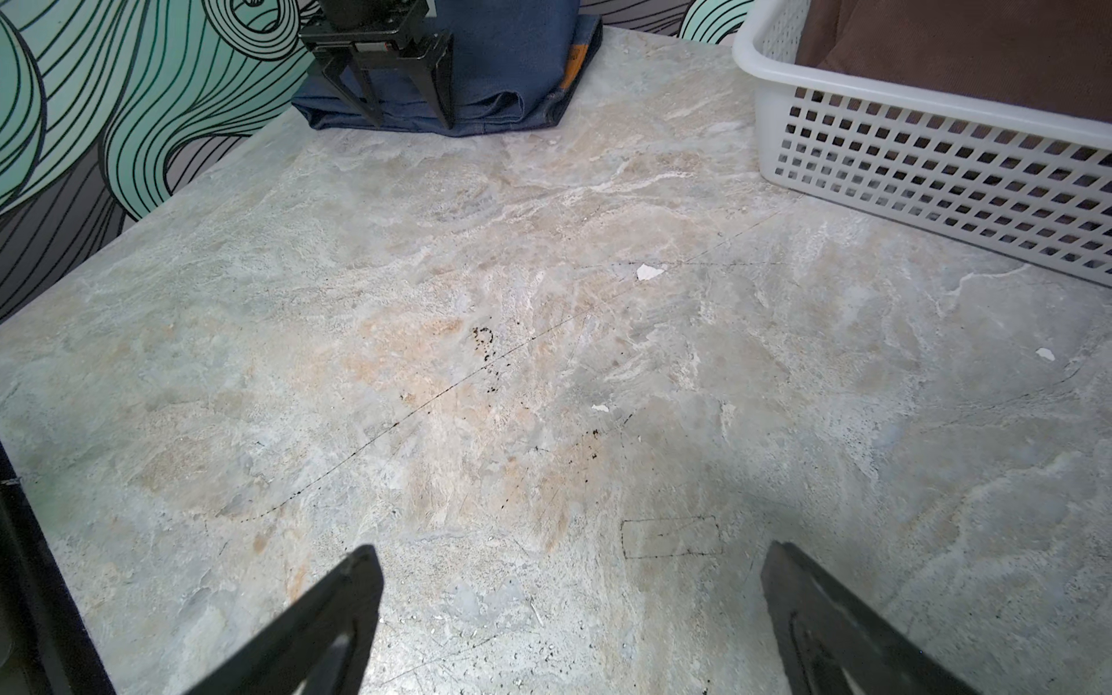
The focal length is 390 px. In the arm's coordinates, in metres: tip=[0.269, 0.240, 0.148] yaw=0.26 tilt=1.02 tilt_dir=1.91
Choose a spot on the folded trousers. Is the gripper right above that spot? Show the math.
Folded trousers: at (510, 79)
Going straight down, the gripper lands at: (598, 588)
Error right in the image ≈ -0.073 m
Error up in the image ≈ 0.433 m
Image right, in the arm's axes = (cos(yaw), sin(yaw)) = (cos(0.26), sin(0.26)) = (0.966, 0.257)
Image up, in the arm's axes = (-sin(yaw), cos(yaw)) = (-0.257, 0.966)
Move = error right * image right + error up * image up = -0.073 * (0.966, 0.257) + 0.433 * (-0.257, 0.966) = (-0.182, 0.400) m
New position = tip + move = (0.269, 0.240) + (-0.182, 0.400) = (0.087, 0.640) m
Distance to move = sqrt((-0.182)^2 + 0.400^2) = 0.439 m
Lined up (within 0.02 m)? 0.439 >= 0.02, so no
